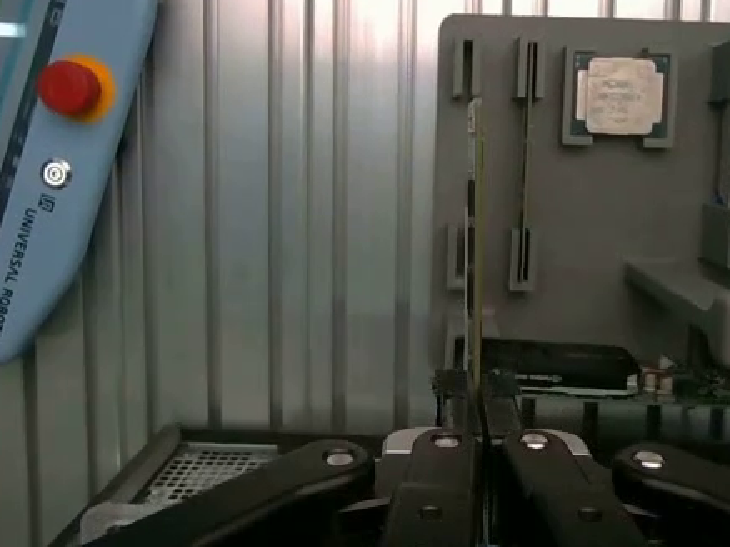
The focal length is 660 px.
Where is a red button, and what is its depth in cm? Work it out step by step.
Position in the image: (70, 89)
Endpoints: (37, 87), (100, 87)
Size in pixels = 100 - 37 = 63 px
Real size: about 3.1 cm
Depth = focal length * real size / size in pixels = 660 * 3.1 / 63 = 32.5 cm
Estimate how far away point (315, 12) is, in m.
0.397
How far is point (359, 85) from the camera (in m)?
0.398
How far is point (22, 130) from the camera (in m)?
0.369
